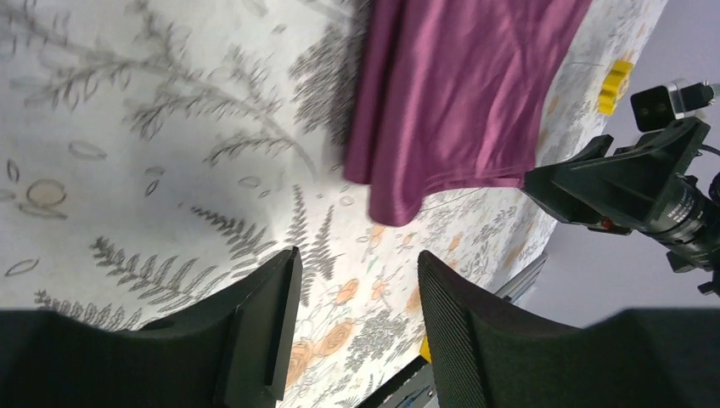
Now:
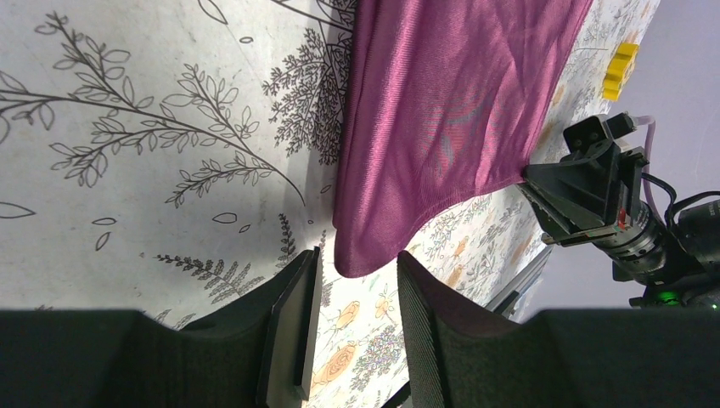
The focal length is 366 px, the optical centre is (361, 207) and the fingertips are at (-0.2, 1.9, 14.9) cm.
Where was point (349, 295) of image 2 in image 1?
[349, 272]
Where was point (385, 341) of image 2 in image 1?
[379, 324]
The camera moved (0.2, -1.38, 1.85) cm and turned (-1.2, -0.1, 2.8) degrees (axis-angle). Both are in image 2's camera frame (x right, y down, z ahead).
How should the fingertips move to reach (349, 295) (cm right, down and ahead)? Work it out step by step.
In image 1: (349, 272)
Lens distortion: small
Without the rotation = (349, 272) rotated by (1.2, 0.1, -2.8) degrees = (353, 265)
Shift in y = 265 − 295 = -30 px
Pixels from centre = 265 − 207 = 58 px
Depth = (focal length × move down − pixels from centre × move ahead) / shift = (366 × (-1.38) − 58 × 1.85) / (-30) = (-505.08 − 107.3) / (-30) = -612.38 / (-30) = 20.4 cm
Right of the camera = (x − centre x) × depth / focal length = (349 − 361) × 20.4 / 366 = -0.7 cm
Down from the camera = (y − centre y) × depth / focal length = (295 − 207) × 20.4 / 366 = 4.9 cm
From the fingertips = (right, down, depth) − fingertips = (-0.7, 4.9, 20.4) − (-0.2, 1.9, 14.9) = (-0.5, 3.0, 5.5) cm
Between the fingers? no
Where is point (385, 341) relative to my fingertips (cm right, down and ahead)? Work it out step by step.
In image 1: (379, 324)
Lens distortion: small
Without the rotation = (379, 324) rotated by (1.2, 0.1, -2.8) degrees = (385, 315)
Shift in y = 315 − 341 = -26 px
Pixels from centre = 315 − 207 = 108 px
Depth = (focal length × move down − pixels from centre × move ahead) / shift = (366 × (-1.38) − 108 × 1.85) / (-26) = (-505.08 − 199.8) / (-26) = -704.88 / (-26) = 27.1 cm
Right of the camera = (x − centre x) × depth / focal length = (385 − 361) × 27.1 / 366 = 1.8 cm
Down from the camera = (y − centre y) × depth / focal length = (341 − 207) × 27.1 / 366 = 9.9 cm
From the fingertips = (right, down, depth) − fingertips = (1.8, 9.9, 27.1) − (-0.2, 1.9, 14.9) = (2.0, 8.0, 12.2) cm
Between the fingers? no
